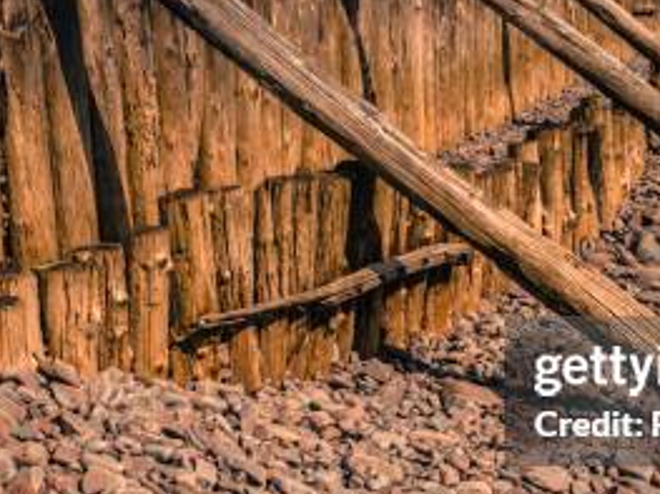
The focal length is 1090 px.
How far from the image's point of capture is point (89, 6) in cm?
471

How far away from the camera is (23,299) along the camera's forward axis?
3.87 metres

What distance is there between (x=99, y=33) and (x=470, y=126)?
15.8ft

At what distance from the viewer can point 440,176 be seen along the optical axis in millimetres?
4586

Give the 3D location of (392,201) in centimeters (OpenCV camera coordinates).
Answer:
(32, -23, 549)

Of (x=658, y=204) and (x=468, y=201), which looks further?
(x=658, y=204)

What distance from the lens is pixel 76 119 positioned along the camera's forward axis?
15.5 feet

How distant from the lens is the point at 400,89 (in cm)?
767

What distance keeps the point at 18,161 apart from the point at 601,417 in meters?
2.77

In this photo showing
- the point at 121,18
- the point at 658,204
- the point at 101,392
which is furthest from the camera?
the point at 658,204

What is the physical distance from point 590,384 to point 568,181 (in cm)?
218

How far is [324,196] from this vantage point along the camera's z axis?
504 cm

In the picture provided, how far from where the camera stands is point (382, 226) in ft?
17.9

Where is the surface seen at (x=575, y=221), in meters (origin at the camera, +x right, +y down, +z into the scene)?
(1.61, -0.16, 7.04)

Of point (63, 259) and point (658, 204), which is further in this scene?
point (658, 204)

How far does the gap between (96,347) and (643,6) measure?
47.6ft

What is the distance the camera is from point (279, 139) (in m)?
6.07

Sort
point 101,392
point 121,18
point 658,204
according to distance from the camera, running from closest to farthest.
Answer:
point 101,392 < point 121,18 < point 658,204

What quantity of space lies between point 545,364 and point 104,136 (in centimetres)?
237

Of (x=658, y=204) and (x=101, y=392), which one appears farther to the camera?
(x=658, y=204)

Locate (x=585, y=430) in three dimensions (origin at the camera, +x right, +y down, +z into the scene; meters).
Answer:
(1.13, 0.81, 4.77)

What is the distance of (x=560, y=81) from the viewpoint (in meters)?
11.6

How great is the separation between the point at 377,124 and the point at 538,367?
1.56 meters
